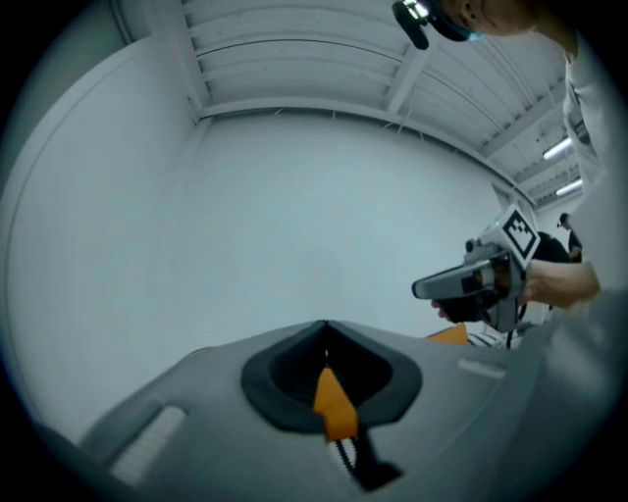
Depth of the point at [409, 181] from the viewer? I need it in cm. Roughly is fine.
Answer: 136 centimeters.
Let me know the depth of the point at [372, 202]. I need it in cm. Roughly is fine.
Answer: 123 centimeters.
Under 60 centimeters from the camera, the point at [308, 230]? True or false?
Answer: False.
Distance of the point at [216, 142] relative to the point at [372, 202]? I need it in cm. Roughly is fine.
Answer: 173 centimeters.
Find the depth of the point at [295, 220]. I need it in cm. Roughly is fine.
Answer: 111 centimeters.
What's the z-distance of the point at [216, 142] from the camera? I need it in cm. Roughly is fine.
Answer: 119 centimeters.
